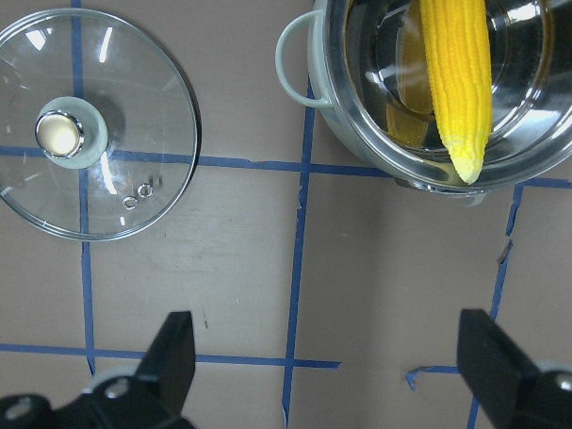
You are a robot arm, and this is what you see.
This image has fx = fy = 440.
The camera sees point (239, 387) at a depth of 54 centimetres.
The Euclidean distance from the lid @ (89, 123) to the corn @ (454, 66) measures 33 centimetres.
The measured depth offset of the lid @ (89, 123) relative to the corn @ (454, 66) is 8 centimetres.
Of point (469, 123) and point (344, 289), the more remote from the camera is point (344, 289).
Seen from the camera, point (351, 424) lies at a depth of 55 centimetres.
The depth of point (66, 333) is 52 centimetres.
